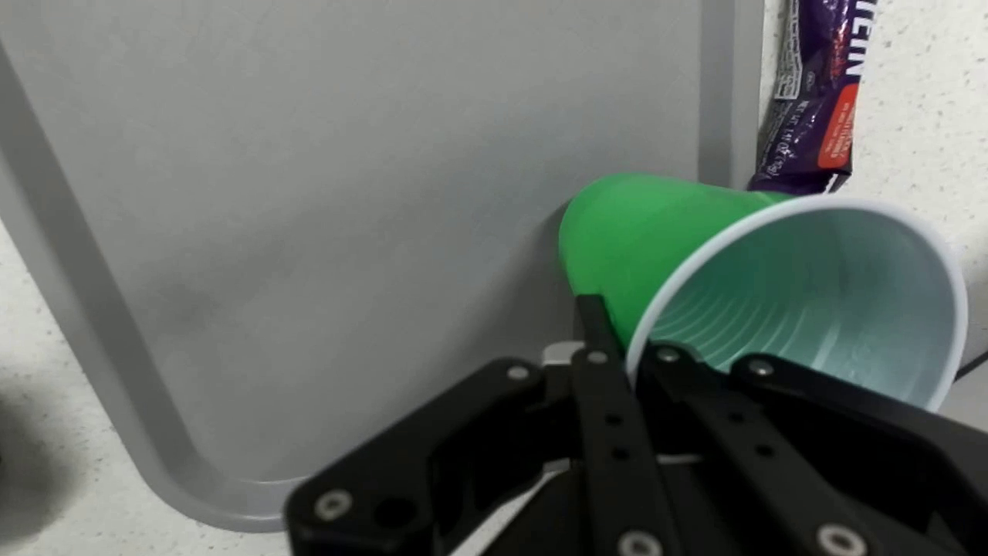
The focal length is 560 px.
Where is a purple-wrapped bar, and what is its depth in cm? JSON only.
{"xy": [804, 164], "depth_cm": 24.3}
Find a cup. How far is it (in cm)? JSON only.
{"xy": [814, 279], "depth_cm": 17.2}
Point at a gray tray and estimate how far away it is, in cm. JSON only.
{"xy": [299, 164], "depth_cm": 23.6}
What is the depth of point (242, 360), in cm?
26.8
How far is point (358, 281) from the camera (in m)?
0.261
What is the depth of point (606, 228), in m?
0.187
